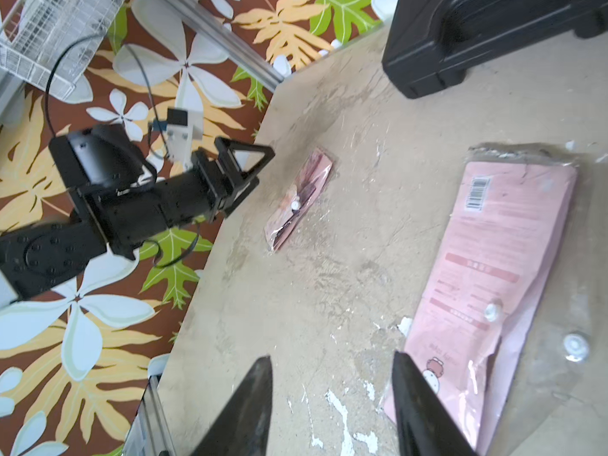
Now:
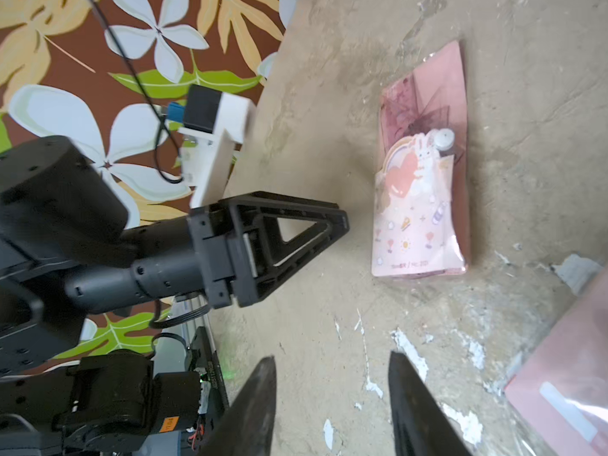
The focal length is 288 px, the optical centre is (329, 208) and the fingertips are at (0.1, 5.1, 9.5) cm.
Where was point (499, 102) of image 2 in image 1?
[368, 234]
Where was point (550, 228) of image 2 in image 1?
[394, 304]
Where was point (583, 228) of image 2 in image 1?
[406, 302]
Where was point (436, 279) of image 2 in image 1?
[347, 349]
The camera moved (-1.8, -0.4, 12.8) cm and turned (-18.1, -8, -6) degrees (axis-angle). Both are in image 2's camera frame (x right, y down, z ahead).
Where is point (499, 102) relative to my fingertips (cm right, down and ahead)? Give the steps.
Match in image 1: (368, 234)
Lens distortion: small
With the camera's turn undone = (368, 234) rotated by (18.1, 8, 6) degrees = (413, 148)
Shift in x = 413 - 499 = -86 px
Pixels from centre = 413 - 329 = 84 px
Depth = (focal length * move right - pixels from centre * move ahead) / shift = (288 * (-1.8) - 84 * 12.8) / (-86) = (-518.4 - 1075.2) / (-86) = -1593.6 / (-86) = 18.5 cm
Right of the camera ~ 10.9 cm
Down from the camera ~ -6.4 cm
Offset = (right, down, depth) - fingertips = (10.9, -6.4, 18.5) - (0.1, 5.1, 9.5) = (10.8, -11.5, 9.0) cm
Between the fingers? no
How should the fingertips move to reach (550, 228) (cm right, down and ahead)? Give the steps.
Match in image 1: (394, 304)
Lens distortion: small
With the camera's turn undone = (394, 304) rotated by (18.1, 8, 6) degrees = (427, 220)
Shift in x = 427 - 550 = -123 px
Pixels from centre = 427 - 329 = 98 px
Depth = (focal length * move right - pixels from centre * move ahead) / shift = (288 * (-1.8) - 98 * 12.8) / (-123) = (-518.4 - 1254.4) / (-123) = -1772.8 / (-123) = 14.4 cm
Right of the camera = (x - centre x) * depth / focal length = (550 - 329) * 14.4 / 288 = 11.1 cm
Down from the camera = (y - centre y) * depth / focal length = (228 - 208) * 14.4 / 288 = 1.0 cm
Offset = (right, down, depth) - fingertips = (11.1, 1.0, 14.4) - (0.1, 5.1, 9.5) = (11.0, -4.1, 4.9) cm
Between the fingers? no
